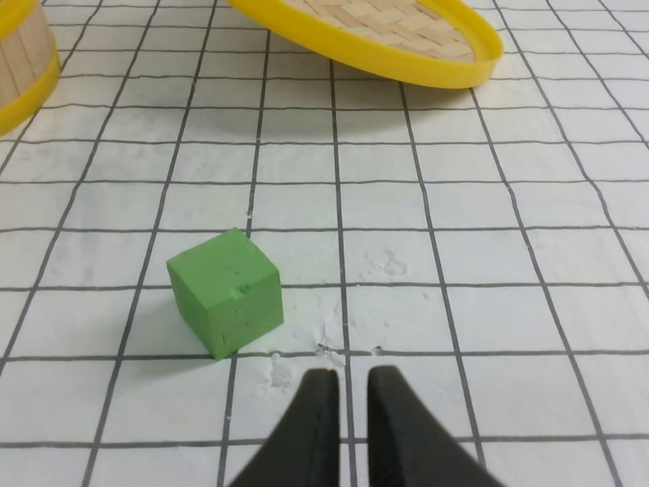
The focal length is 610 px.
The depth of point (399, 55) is 35.7 centimetres.
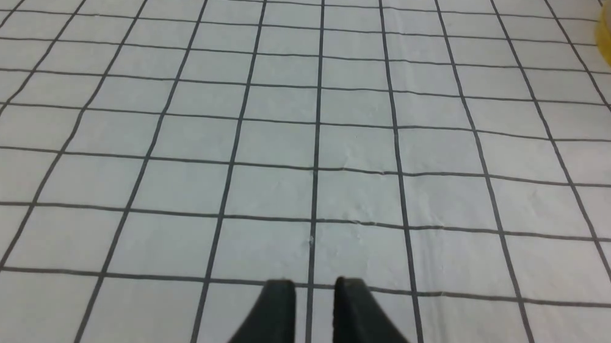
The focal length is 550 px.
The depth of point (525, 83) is 38.3 centimetres.
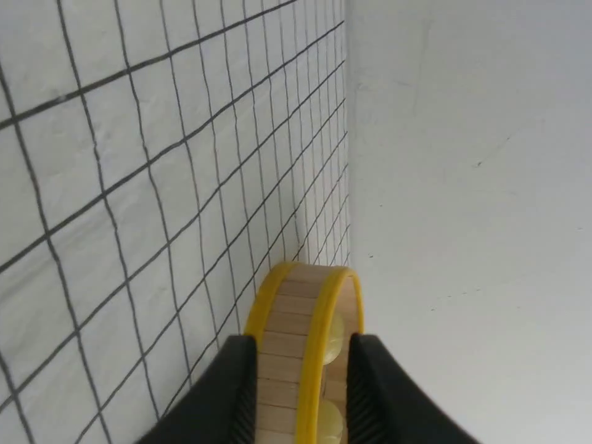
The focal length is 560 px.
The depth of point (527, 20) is 66.2 centimetres.
